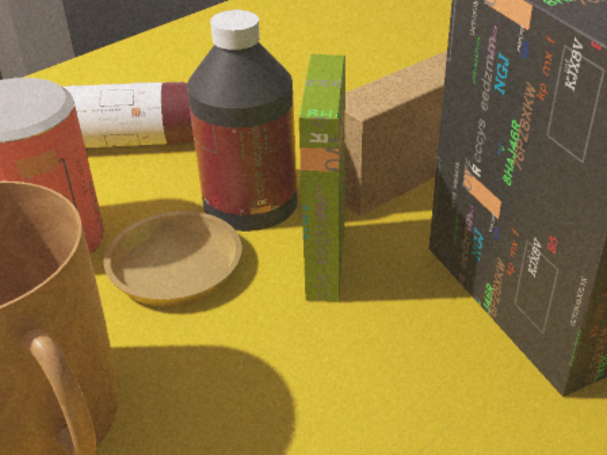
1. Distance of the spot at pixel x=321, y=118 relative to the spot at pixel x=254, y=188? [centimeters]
13.2
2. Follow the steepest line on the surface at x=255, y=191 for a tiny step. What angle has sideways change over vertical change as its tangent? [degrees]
0
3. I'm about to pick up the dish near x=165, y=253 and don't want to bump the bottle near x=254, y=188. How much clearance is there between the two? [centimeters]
0.6
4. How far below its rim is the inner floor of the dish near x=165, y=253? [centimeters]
1.0
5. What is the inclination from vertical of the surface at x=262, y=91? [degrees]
38
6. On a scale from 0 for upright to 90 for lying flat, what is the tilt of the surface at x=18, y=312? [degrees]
0
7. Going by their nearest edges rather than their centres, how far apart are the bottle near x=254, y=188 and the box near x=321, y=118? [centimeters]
2.3
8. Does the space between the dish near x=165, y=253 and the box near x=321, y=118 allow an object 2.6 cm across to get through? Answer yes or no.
Yes
